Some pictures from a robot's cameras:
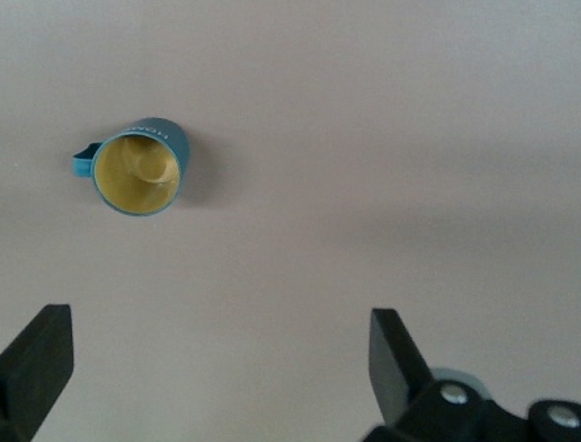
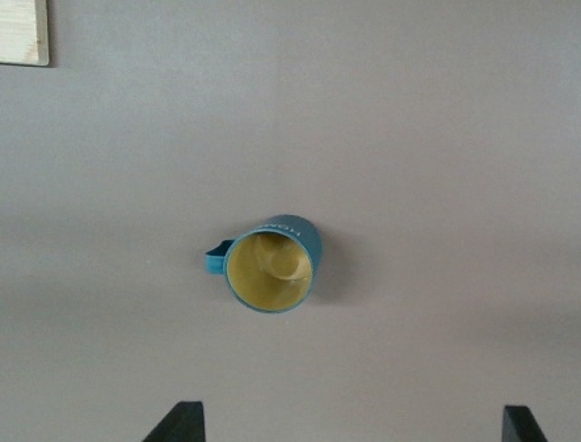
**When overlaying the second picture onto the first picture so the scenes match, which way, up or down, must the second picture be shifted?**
up

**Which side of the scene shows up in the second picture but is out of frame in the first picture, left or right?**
left

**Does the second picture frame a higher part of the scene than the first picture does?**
yes

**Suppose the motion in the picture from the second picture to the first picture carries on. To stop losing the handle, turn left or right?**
left

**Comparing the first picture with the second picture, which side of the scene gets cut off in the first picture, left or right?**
left

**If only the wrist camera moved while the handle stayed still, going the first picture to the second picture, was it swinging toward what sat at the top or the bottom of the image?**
the top

